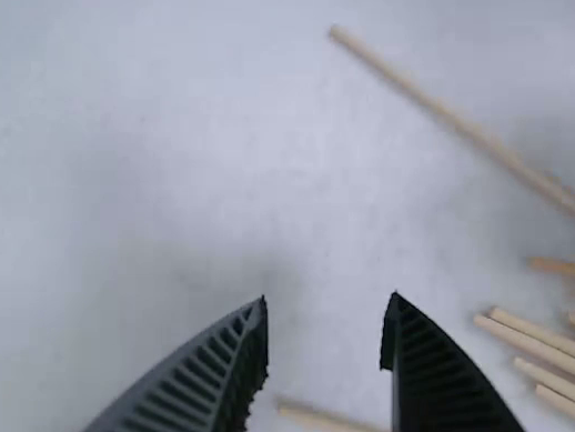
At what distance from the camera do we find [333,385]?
173 mm

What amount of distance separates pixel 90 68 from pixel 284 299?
0.135 m

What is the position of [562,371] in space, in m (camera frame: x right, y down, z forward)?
(0.091, 0.051, 0.169)

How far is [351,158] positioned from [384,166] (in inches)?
0.52

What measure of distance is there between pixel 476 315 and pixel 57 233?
0.160 m

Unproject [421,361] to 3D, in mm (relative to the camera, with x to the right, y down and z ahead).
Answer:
(27, 30, 103)

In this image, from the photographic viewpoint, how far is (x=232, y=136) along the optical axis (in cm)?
20.7

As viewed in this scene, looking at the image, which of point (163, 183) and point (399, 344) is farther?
point (163, 183)

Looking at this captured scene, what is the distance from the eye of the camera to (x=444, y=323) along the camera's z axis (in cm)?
17.6

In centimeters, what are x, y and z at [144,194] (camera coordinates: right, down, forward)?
(-5.7, -0.8, 20.2)

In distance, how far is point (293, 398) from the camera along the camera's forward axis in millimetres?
173

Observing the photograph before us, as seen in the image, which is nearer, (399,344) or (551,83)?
(399,344)

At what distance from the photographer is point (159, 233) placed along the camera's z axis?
0.643 ft

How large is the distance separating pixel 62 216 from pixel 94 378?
0.065 m

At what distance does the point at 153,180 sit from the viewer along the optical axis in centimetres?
20.3

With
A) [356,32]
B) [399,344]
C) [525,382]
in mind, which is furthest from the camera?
[356,32]

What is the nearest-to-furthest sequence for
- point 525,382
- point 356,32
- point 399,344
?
point 399,344, point 525,382, point 356,32

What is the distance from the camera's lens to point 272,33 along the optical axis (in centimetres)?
22.2

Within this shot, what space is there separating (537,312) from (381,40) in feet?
0.408

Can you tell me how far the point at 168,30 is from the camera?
228 mm

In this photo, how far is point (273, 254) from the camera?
189mm

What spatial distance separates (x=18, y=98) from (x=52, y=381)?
12.3cm

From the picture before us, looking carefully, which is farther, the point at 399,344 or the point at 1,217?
the point at 1,217
